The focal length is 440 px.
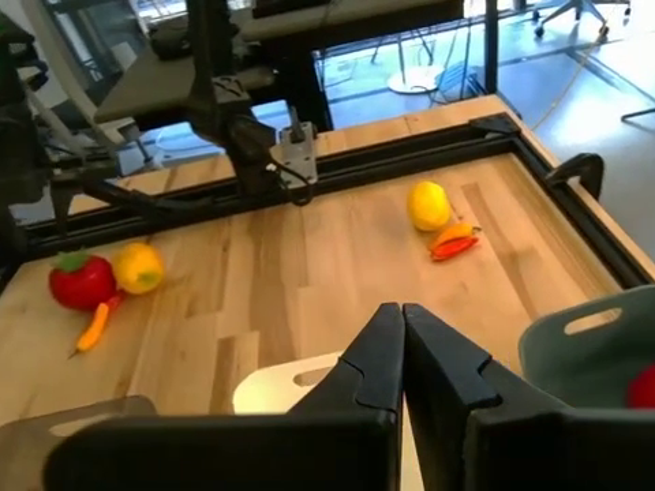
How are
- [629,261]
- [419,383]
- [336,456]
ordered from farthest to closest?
[629,261], [419,383], [336,456]

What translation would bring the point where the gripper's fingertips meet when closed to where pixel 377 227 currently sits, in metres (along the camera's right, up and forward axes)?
(0.044, 0.042, 0.448)

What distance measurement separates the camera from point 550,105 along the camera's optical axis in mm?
2388

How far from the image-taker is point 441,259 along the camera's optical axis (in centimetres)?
48.5

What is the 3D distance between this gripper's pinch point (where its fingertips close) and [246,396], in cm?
25.2

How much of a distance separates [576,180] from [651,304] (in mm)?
243

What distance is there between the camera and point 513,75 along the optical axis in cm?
278.5

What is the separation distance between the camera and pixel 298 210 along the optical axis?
24.36 inches

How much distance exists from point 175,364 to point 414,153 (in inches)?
16.52

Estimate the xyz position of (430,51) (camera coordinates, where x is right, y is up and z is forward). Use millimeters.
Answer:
(729, 1370, 3061)

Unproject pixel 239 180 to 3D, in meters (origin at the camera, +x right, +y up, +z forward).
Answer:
(-0.121, 0.090, 0.629)

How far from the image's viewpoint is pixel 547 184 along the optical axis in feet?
1.706

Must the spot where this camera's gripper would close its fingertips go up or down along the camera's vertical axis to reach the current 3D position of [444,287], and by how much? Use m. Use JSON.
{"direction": "down", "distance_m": 0.025}

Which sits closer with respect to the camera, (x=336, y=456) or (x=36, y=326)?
(x=336, y=456)

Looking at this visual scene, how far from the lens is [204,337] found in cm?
48.2

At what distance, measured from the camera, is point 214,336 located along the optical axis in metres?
0.480

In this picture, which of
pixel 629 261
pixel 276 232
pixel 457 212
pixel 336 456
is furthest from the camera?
pixel 276 232

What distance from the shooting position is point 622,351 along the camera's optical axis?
33.6cm

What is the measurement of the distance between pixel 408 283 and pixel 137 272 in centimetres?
31.0

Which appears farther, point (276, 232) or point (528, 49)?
point (528, 49)

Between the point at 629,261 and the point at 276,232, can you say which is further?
the point at 276,232

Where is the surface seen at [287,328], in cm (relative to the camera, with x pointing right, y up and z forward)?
(-4.1, -8.6, 46.7)

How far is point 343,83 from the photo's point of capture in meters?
3.124

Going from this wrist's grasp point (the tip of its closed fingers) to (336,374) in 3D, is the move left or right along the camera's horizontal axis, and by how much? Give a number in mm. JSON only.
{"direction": "left", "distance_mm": 18}

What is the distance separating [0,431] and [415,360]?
38.9 centimetres

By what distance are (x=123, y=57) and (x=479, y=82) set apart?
77.37 inches

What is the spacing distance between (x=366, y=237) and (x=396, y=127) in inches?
11.05
